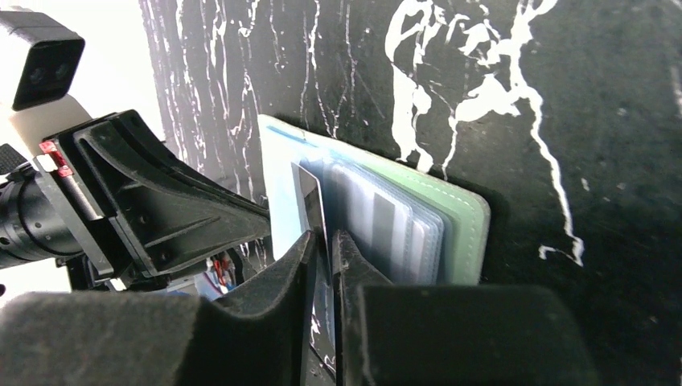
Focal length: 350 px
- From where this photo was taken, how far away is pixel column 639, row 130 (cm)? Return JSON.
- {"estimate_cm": 7}
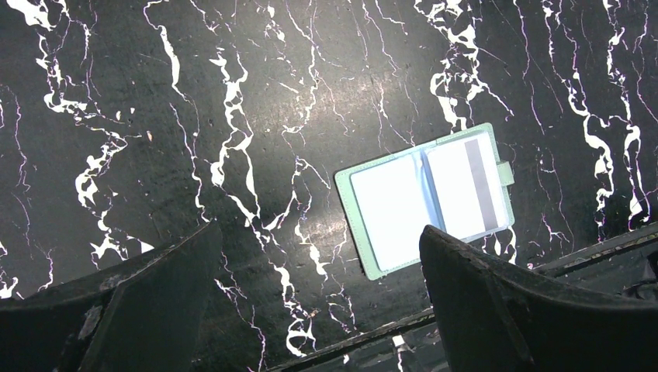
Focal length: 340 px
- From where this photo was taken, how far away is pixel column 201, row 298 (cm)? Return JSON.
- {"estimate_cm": 13}
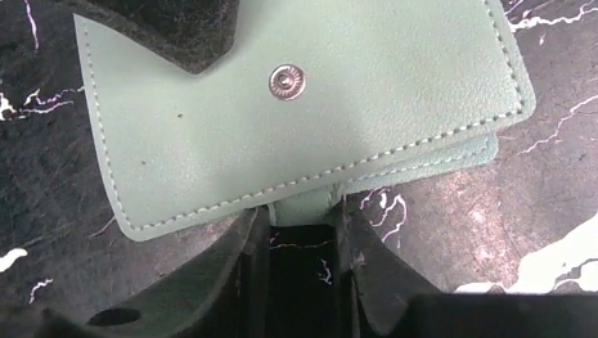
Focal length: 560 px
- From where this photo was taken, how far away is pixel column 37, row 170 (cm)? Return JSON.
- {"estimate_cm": 17}
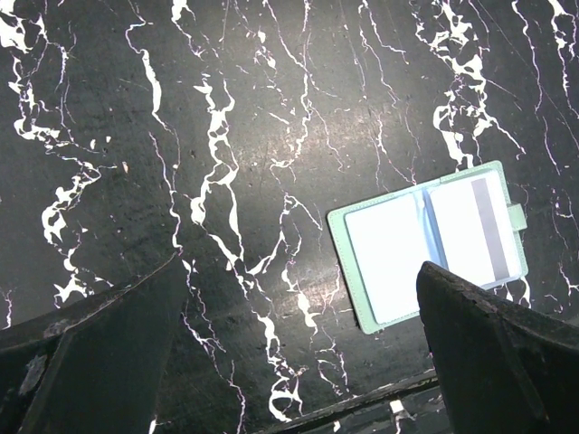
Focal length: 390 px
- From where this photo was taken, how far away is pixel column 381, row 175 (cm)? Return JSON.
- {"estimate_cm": 32}
